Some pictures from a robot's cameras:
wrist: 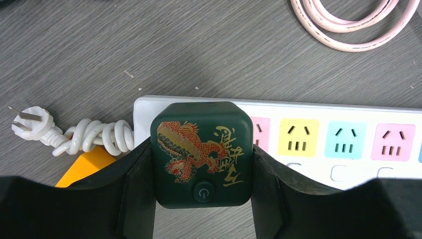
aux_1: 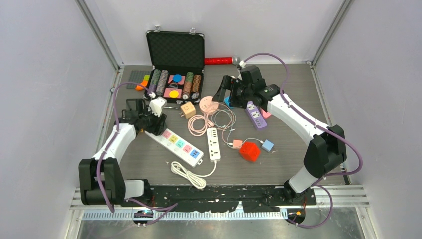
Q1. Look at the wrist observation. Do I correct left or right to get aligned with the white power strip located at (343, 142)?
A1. Right, judging by the image.

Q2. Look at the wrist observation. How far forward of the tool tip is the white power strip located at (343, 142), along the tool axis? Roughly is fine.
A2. 2 cm or so.

